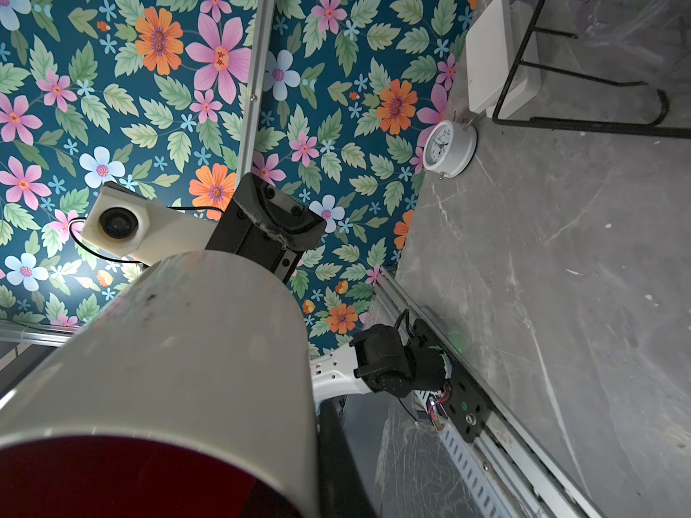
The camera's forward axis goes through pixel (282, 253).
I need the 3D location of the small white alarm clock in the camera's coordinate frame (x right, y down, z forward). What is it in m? (0.239, -0.161, 0.479)
